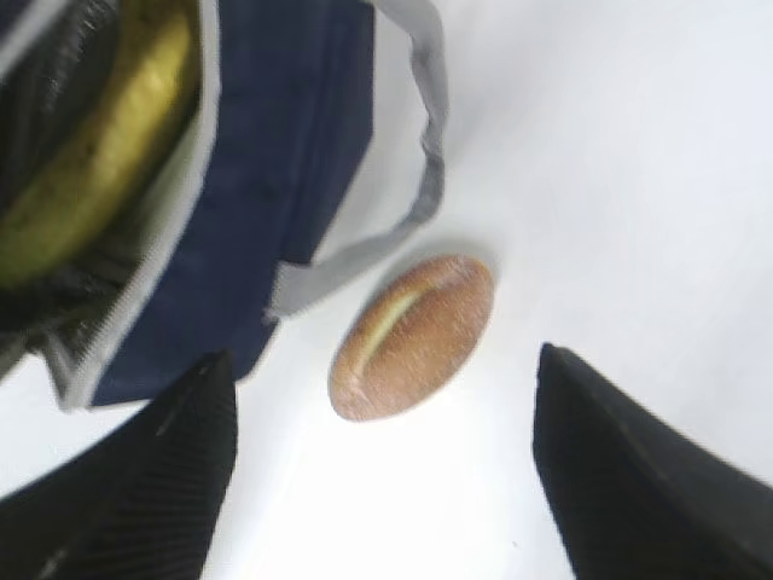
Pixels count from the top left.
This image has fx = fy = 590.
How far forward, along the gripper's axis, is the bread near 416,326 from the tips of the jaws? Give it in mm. 166 millimetres
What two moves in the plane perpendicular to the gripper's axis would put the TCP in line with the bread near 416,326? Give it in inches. Right by 0.8 inches, down by 3.2 inches
